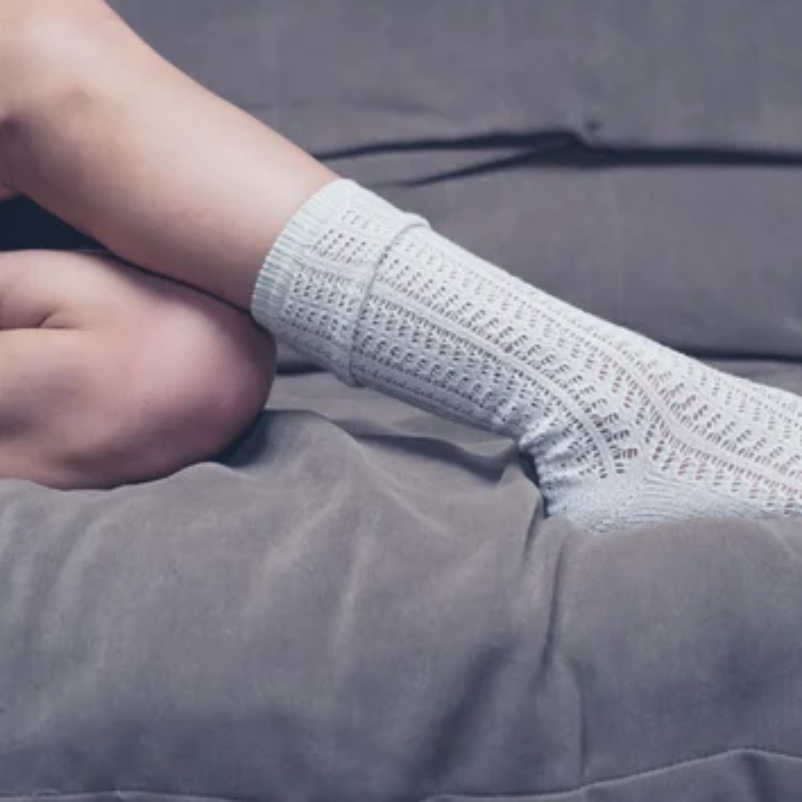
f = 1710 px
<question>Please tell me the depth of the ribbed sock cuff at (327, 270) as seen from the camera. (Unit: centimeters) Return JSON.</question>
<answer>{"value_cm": 89}</answer>
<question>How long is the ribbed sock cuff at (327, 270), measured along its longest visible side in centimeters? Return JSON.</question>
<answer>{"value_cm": 9}</answer>
